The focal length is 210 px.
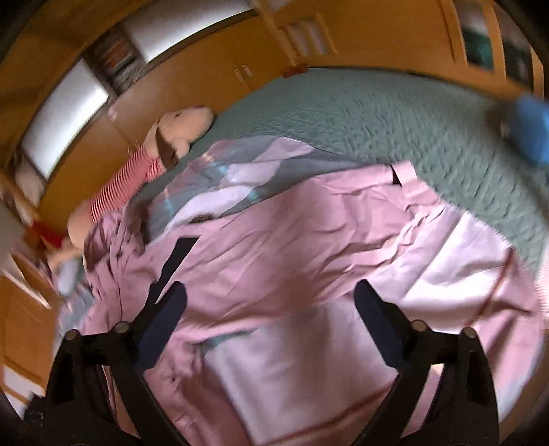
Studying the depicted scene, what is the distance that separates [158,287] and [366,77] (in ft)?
2.995

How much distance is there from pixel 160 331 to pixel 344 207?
250 mm

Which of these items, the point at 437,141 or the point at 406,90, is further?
the point at 406,90

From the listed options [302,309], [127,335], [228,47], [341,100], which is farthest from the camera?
[228,47]

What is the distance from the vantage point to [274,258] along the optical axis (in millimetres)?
277

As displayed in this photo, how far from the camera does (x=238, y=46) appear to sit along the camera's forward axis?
2.954ft

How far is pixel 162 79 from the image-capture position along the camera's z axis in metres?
0.840

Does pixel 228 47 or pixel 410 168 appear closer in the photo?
pixel 410 168

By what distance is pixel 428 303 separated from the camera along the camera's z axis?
16.0 centimetres

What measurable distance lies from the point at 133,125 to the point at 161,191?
61.4cm

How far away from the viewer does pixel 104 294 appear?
1.345 ft

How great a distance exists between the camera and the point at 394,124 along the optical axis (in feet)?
1.197

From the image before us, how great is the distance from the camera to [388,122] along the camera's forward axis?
37.7 centimetres

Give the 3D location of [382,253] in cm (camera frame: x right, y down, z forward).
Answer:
(12.0, 3.2, 20.6)

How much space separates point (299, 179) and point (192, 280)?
24.7cm

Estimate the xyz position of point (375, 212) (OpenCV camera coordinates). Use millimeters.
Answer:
(125, -13, 232)

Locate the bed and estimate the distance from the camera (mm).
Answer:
(377, 116), 408 mm

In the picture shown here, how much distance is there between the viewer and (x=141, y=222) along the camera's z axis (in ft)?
1.889
